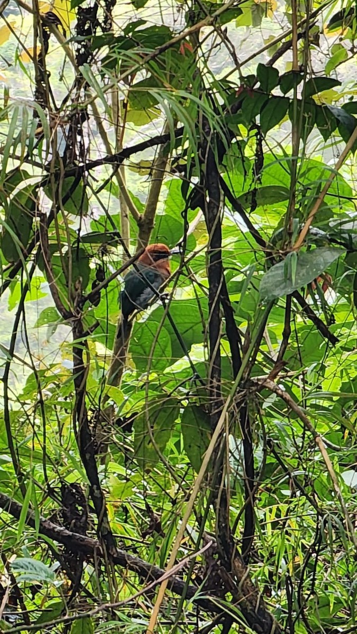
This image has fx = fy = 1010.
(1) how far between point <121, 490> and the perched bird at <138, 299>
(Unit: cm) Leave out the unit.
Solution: 64.7
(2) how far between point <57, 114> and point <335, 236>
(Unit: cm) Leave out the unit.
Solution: 45.3
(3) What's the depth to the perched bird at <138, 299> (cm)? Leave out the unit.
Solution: 228.7
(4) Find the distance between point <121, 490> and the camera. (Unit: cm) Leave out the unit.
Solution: 173.6
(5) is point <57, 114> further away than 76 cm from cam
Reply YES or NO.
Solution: YES
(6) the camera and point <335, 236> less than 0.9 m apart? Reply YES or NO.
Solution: NO
